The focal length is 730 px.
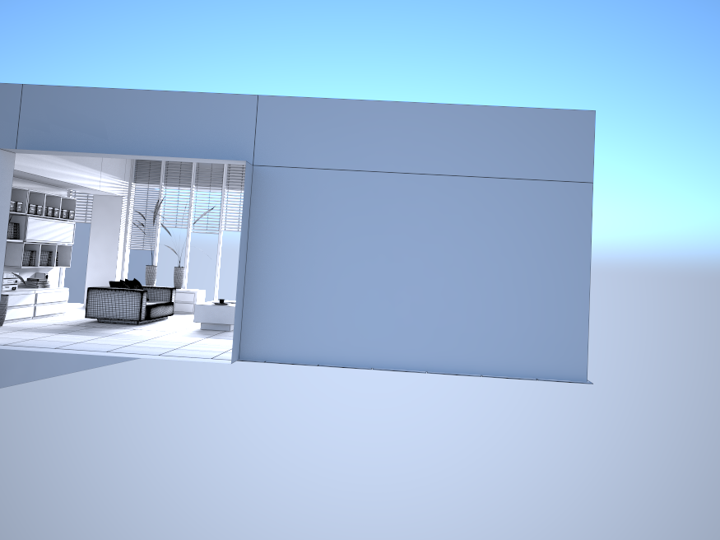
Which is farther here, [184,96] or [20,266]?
[20,266]

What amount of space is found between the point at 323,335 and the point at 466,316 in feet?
5.35

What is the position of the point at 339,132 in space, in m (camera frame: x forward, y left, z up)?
(8.30, 0.24, 1.58)

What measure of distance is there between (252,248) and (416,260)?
1892mm

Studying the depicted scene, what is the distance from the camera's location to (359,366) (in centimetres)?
830

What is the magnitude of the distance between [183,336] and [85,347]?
1892 millimetres

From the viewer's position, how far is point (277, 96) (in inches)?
329

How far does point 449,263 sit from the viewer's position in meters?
8.23

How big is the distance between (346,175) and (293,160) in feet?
2.13

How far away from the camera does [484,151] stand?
8.19 meters

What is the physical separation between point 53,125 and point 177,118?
1.49 m

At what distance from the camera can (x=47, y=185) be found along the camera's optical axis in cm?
1271

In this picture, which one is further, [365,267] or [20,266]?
[20,266]

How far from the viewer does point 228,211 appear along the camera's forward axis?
14.8 m

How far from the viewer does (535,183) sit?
321 inches

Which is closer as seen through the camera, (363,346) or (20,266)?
(363,346)

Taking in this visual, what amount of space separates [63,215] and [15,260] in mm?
1482

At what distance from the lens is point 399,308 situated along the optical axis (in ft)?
27.1

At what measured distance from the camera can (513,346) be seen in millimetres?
8184

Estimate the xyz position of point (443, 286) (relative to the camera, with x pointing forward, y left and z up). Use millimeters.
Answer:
(8232, -949, -189)

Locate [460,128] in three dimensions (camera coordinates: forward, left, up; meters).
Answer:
(8.21, -1.15, 1.63)
